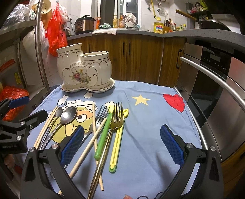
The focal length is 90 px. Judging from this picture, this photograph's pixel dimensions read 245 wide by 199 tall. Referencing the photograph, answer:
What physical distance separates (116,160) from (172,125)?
133mm

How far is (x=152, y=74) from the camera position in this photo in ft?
3.490

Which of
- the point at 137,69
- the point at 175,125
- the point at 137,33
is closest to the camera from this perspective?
the point at 175,125

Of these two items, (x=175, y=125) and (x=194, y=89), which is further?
(x=194, y=89)

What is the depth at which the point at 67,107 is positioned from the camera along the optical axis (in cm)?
22.5

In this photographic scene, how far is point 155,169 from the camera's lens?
0.352 feet

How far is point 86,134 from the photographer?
160mm

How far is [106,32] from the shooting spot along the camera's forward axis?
799mm

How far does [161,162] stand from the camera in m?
0.116

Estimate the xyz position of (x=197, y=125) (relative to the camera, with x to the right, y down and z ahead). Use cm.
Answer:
(32.0, 10.6, 28.6)

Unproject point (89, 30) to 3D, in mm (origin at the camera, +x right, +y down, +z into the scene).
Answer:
(-422, -923, 938)

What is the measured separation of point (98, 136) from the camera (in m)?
0.160

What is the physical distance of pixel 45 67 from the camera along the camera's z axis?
708mm

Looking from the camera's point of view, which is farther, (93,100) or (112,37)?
(112,37)

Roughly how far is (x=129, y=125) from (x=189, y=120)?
0.150 metres

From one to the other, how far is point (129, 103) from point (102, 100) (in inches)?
2.88

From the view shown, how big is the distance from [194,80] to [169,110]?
33.2 centimetres
